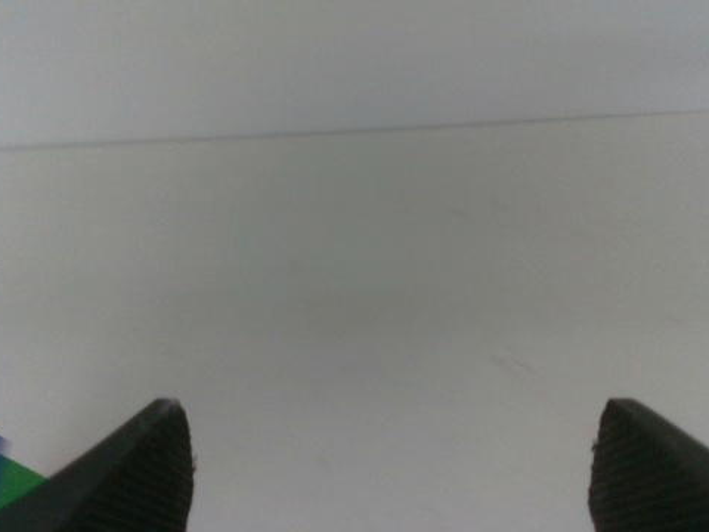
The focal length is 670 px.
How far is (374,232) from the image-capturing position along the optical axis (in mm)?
521

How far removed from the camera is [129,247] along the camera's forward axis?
1.787ft

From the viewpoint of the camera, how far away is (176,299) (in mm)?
510

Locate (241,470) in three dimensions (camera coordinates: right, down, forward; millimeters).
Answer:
(-72, 131, 427)

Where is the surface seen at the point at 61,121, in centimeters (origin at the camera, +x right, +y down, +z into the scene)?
(-26.4, -12.9, 60.1)

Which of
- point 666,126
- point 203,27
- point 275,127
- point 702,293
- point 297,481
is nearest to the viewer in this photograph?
point 297,481

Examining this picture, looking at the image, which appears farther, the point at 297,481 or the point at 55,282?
the point at 55,282

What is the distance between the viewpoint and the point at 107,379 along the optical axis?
478 millimetres

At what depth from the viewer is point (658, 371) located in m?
0.428

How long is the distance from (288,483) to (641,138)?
37.8 centimetres

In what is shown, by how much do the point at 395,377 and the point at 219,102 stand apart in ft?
0.929

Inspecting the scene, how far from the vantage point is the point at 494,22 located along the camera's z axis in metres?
0.484

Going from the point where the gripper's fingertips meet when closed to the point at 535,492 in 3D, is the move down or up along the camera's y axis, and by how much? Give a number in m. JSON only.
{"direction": "down", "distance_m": 0.102}

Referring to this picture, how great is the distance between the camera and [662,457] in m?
0.094

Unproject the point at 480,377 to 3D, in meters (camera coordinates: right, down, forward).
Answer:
(0.084, 0.074, 0.443)

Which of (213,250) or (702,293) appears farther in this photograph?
(213,250)

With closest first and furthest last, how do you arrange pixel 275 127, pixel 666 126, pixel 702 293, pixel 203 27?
pixel 702 293, pixel 203 27, pixel 666 126, pixel 275 127

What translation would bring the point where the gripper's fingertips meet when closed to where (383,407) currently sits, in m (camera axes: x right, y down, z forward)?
(0.013, 0.060, 0.321)

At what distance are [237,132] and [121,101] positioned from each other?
10.0 cm

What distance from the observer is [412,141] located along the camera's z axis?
569 mm

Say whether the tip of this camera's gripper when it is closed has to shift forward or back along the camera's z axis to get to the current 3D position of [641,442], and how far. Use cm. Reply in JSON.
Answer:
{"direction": "back", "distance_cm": 2.0}

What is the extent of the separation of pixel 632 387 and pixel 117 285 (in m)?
0.381

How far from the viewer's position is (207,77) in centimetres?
54.5

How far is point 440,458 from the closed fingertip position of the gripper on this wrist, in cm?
31.3

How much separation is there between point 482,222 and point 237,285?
19.4cm

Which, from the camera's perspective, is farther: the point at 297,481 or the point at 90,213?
the point at 90,213

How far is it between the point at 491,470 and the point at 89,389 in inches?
11.12
